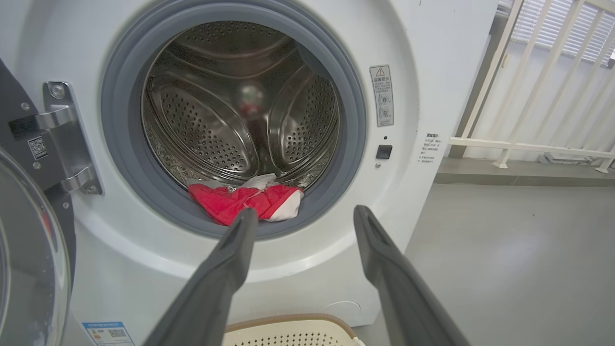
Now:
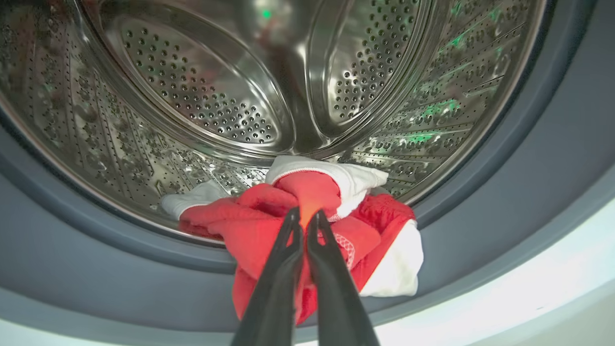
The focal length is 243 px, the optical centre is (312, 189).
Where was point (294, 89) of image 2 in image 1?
[261, 140]
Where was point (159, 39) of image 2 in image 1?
[183, 100]
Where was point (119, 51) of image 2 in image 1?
[157, 103]
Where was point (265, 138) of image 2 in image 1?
[238, 167]
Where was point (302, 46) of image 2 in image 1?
[267, 115]
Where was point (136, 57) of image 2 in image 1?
[166, 108]
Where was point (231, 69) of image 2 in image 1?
[223, 122]
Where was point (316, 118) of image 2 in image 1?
[273, 158]
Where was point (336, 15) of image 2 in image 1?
[287, 101]
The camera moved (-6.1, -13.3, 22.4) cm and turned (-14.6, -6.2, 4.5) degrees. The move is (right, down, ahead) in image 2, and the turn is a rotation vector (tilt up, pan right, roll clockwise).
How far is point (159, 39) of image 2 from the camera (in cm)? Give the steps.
In image 1: (183, 100)
Lens distortion: too large to triangulate
Depth by eye: about 34.8 cm
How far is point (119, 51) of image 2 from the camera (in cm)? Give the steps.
In image 1: (157, 103)
Lens distortion: too large to triangulate
Depth by eye: about 35.0 cm
